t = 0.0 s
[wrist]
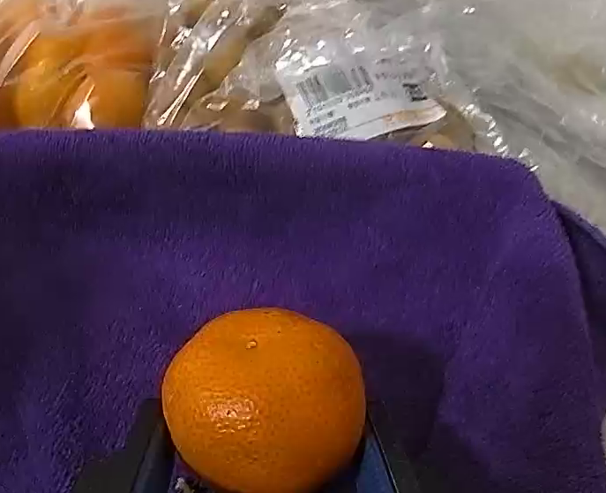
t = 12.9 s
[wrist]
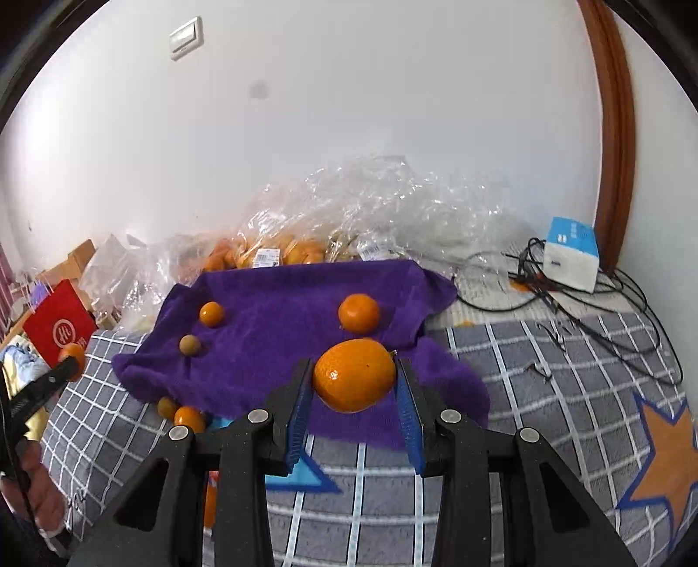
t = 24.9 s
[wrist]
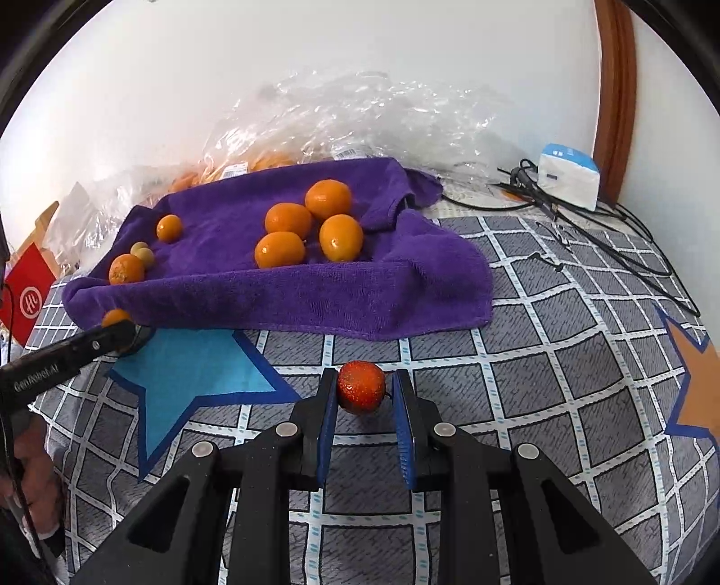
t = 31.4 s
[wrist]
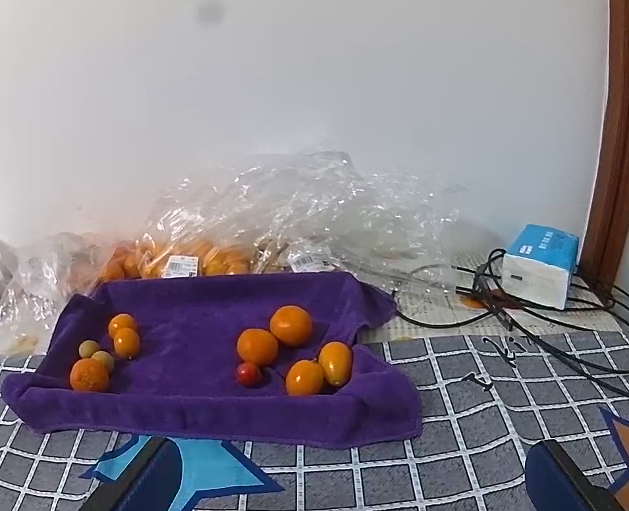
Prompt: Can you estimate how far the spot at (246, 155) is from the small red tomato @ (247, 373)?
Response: Roughly 34.6 centimeters.

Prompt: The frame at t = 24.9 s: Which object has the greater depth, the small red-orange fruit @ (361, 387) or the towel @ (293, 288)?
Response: The towel.

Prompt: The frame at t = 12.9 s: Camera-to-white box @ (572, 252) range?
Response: Roughly 27.0 centimeters.

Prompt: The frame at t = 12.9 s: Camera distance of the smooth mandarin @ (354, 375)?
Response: Roughly 10.3 centimeters.

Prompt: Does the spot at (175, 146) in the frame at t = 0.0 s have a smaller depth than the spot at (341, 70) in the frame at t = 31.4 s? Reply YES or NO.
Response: YES.

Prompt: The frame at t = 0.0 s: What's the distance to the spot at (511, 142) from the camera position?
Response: Roughly 16.6 centimeters.

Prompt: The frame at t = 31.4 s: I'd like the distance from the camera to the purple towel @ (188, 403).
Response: Roughly 29.7 centimeters.

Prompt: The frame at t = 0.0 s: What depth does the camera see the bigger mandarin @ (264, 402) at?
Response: Roughly 9.4 centimeters.

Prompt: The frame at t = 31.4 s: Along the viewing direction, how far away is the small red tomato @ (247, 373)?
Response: Roughly 34.6 centimeters.

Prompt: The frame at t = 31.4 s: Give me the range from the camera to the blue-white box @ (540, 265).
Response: Roughly 43.6 centimeters.

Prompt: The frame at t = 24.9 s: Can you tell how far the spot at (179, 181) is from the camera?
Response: Roughly 34.9 centimeters.

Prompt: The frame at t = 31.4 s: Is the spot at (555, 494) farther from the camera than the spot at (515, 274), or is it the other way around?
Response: The spot at (515, 274).

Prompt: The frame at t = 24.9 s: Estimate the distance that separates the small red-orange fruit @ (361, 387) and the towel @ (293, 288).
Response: Roughly 7.1 centimeters.

